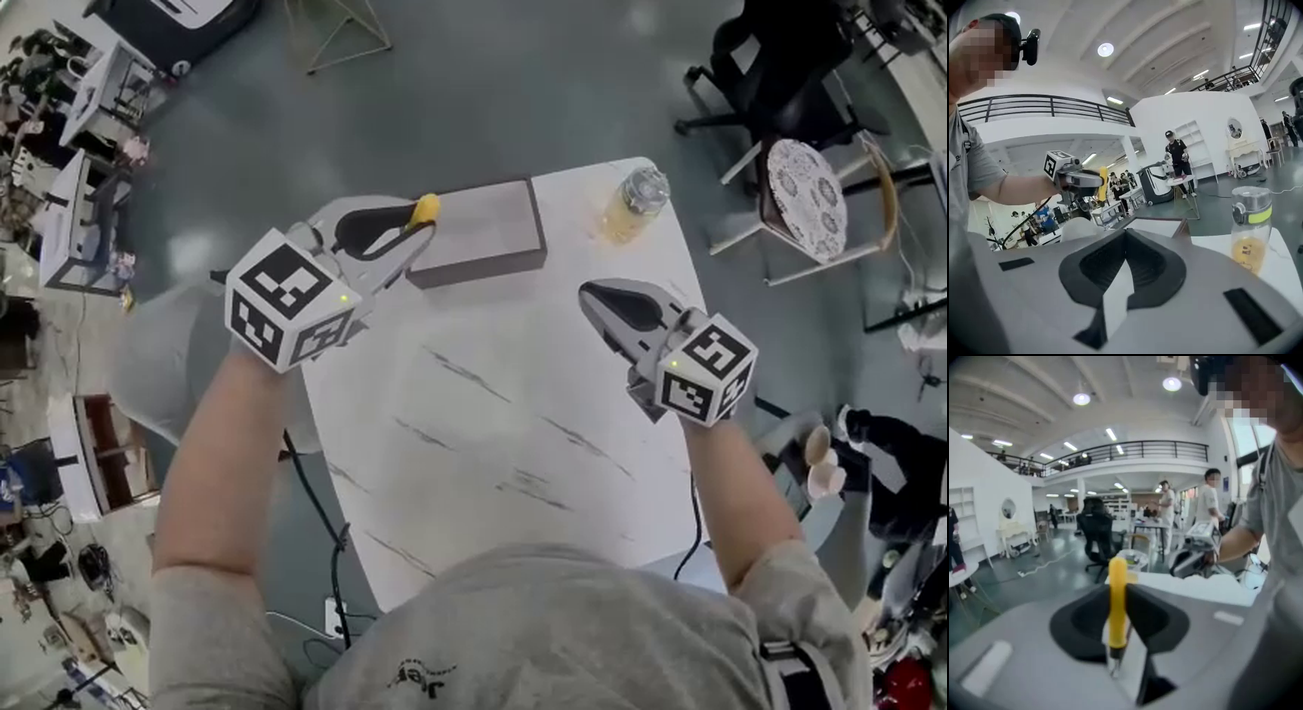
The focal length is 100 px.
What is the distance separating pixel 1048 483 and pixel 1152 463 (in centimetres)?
465.7

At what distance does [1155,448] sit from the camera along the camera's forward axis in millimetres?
3115

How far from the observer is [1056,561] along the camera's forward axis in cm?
188.4

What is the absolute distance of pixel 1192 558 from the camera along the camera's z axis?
24.2 cm

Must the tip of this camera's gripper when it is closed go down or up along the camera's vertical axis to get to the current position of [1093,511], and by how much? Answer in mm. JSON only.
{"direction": "up", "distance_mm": 303}

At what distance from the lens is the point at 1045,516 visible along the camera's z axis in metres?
5.392

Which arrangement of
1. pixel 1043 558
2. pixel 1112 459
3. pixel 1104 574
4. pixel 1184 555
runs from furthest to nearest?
pixel 1112 459 > pixel 1043 558 > pixel 1104 574 > pixel 1184 555

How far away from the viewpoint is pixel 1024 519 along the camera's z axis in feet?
7.675

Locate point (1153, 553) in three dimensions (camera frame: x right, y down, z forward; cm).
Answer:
(61.5, 47.2, 229.9)

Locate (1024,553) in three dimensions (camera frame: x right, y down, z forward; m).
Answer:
(-2.586, 0.533, 1.954)

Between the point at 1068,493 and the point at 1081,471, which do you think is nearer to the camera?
the point at 1081,471

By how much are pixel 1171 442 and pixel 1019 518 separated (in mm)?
5600

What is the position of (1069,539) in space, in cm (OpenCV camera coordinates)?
(-189.3, 22.4, 321.0)

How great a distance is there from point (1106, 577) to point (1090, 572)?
32.9 centimetres

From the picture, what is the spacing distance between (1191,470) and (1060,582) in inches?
184.62

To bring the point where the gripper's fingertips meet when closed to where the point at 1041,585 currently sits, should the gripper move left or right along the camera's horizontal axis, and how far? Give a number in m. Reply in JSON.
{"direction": "left", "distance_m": 1.238}

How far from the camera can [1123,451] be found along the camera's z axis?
10.871 feet

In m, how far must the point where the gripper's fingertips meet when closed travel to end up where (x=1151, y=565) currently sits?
1.882

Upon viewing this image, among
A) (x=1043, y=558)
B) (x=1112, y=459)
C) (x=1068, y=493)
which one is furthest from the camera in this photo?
(x=1068, y=493)

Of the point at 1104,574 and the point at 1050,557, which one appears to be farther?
the point at 1050,557

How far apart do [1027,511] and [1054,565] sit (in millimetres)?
2264

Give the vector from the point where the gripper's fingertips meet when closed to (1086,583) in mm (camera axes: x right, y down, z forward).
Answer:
(-571, 702, 1293)

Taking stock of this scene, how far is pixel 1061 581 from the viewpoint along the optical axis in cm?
134.9

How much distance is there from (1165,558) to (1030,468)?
663.8cm

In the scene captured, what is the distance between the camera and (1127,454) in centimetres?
326.3

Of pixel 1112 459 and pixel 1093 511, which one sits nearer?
pixel 1093 511

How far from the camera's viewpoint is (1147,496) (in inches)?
288.76
